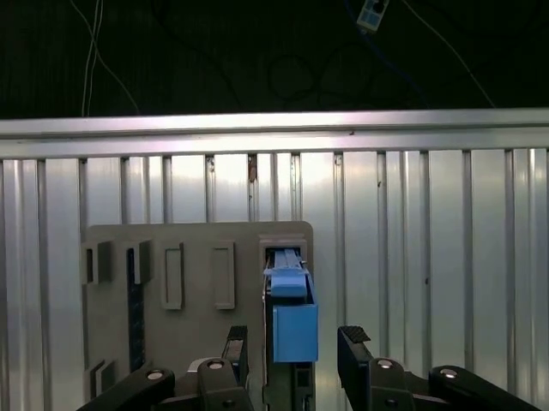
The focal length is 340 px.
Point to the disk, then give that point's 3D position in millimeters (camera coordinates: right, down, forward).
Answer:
(291,319), at (9, 51, 157)

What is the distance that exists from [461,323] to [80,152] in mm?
395

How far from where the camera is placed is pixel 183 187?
320mm

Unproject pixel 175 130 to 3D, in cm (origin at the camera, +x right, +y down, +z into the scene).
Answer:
(-9.1, -7.4, 31.9)

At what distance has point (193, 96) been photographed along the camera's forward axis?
1140 millimetres

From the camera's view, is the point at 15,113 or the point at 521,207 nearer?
the point at 521,207

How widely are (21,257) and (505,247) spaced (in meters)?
0.461

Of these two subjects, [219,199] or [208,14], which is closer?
[219,199]

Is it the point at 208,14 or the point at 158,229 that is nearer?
the point at 158,229

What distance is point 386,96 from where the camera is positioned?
45.14 inches

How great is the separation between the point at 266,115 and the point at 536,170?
261mm

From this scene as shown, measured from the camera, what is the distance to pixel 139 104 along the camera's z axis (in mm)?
1138

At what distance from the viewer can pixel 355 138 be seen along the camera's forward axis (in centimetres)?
31.9

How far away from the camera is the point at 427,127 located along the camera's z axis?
316 mm

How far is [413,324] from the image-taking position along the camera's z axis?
320 mm

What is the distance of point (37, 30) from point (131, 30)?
1.075ft

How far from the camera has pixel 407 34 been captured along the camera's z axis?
1141 mm

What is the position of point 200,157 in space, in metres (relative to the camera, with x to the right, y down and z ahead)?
(-0.068, -0.048, 0.320)
